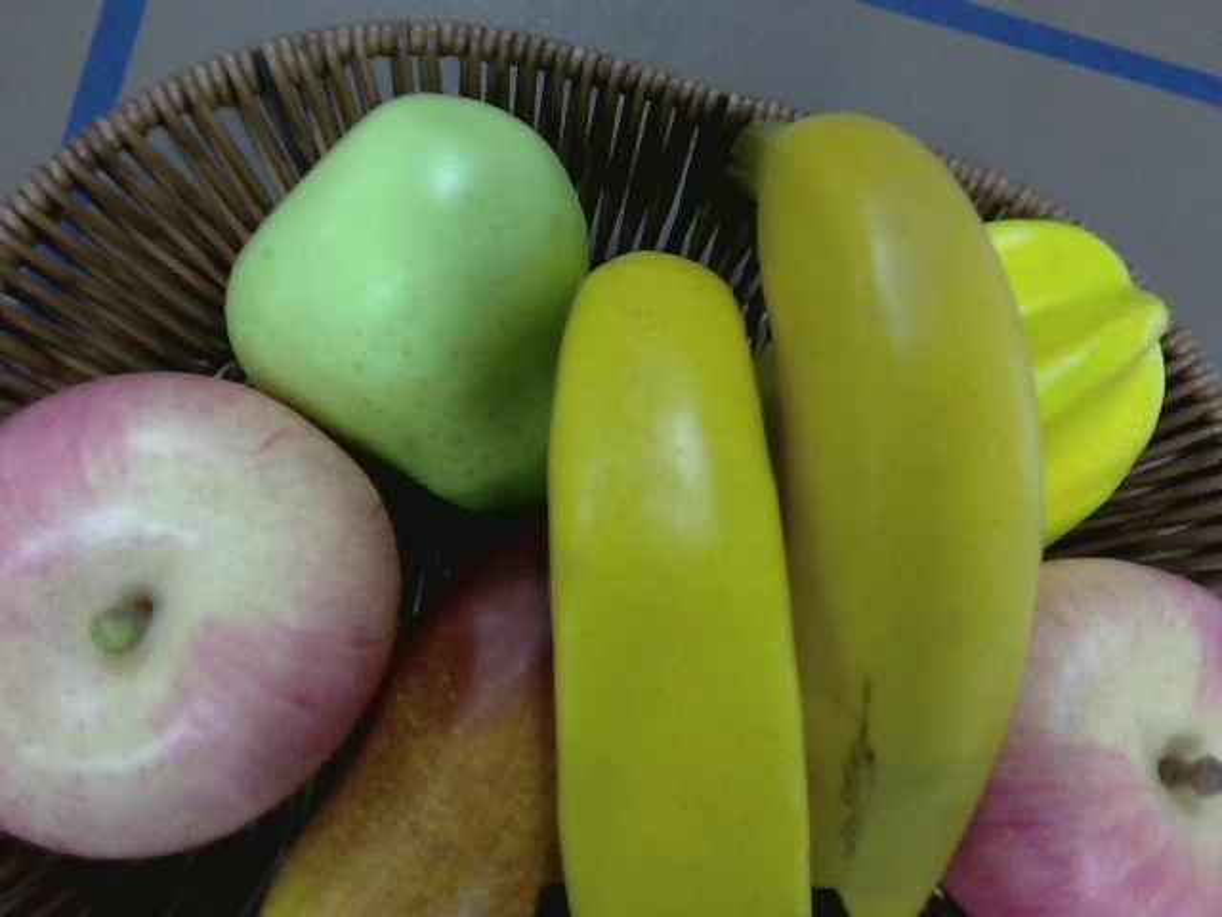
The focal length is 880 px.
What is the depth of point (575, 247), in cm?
17.0
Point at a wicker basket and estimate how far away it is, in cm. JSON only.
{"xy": [121, 237], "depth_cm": 18.8}
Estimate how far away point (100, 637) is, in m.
0.134
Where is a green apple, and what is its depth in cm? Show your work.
Position in the image: (401, 291)
Opposite edges: (351, 443), (530, 129)
Span in the image = sqrt((530 - 351)^2 + (443 - 129)^2) = 361 px
Actual span: about 6.9 cm
Distance = focal length * actual span / span in the image = 880 * 6.9 / 361 = 16.8 cm
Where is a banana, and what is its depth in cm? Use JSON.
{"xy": [909, 463], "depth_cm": 10.8}
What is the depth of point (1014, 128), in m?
0.260
